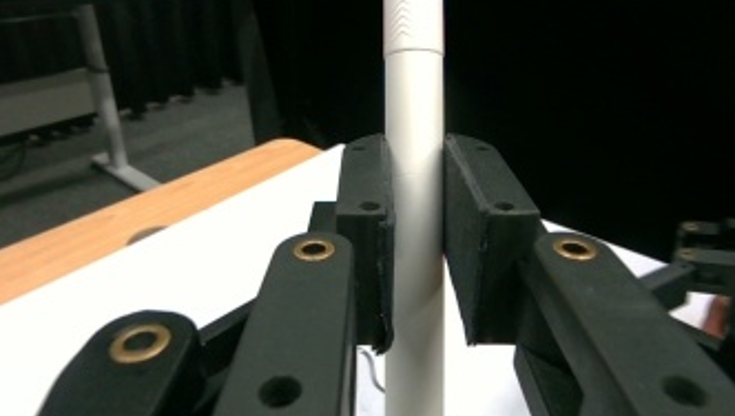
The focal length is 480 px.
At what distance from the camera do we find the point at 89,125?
2173 millimetres

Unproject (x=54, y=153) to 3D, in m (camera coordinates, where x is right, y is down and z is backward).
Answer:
(-1.258, -0.219, -1.951)

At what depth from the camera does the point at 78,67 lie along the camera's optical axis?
190.7 centimetres

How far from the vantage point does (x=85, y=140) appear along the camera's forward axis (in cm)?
206.7

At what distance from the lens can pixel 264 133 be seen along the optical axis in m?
1.573

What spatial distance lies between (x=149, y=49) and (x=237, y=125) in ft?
1.757

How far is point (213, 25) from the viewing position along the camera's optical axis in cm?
245.0

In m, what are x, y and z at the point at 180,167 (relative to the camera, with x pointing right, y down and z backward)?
(-0.724, -0.160, -1.882)

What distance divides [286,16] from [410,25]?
51.79 inches

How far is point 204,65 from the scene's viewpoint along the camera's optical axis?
8.208 ft

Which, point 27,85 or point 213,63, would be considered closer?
point 27,85

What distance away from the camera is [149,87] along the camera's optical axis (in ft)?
7.581

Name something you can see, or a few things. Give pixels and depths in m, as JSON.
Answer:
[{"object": "white pen", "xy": [412, 156], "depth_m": 0.093}]

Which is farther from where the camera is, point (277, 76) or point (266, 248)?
point (277, 76)

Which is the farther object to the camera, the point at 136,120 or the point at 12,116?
the point at 136,120

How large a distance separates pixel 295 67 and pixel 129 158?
94.4cm

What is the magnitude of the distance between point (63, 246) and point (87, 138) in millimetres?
1933

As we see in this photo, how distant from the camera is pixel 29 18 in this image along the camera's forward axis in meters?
1.724
